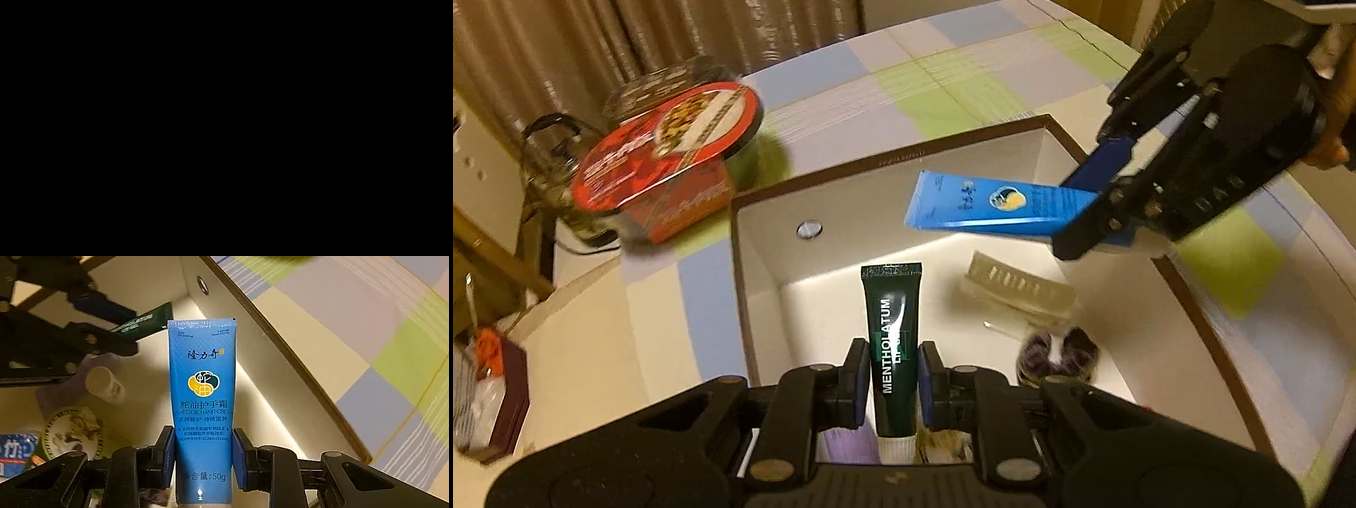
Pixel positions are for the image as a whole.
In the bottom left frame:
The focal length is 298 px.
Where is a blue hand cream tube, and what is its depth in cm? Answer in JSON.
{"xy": [202, 390], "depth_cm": 15.0}
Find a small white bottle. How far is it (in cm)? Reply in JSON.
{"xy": [106, 383], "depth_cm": 25.7}
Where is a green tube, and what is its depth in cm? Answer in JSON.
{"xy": [141, 324], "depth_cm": 21.5}
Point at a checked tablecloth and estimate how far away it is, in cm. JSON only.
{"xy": [402, 327], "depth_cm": 29.0}
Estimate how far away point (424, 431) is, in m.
0.242
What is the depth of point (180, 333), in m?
0.165
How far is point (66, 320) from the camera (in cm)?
26.1
